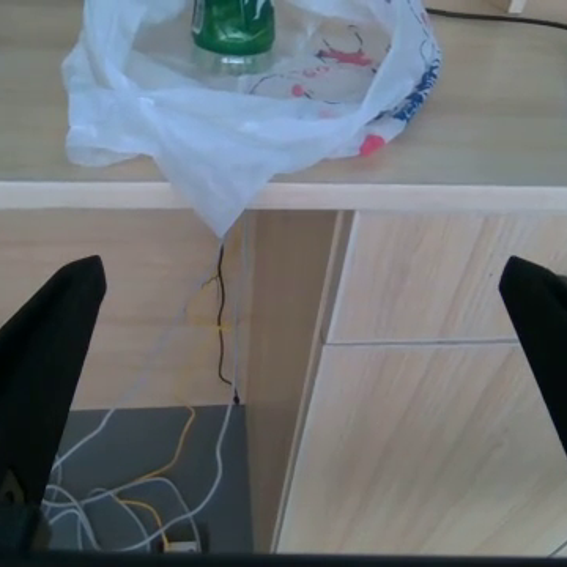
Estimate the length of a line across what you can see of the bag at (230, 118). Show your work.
Actual size: about 22.2 cm
Opposite edges: (70, 118), (411, 118)
Size in pixels = 411 - 70 = 341 px
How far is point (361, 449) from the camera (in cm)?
54.7
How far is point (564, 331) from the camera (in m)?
0.107
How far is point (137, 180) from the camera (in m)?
0.302
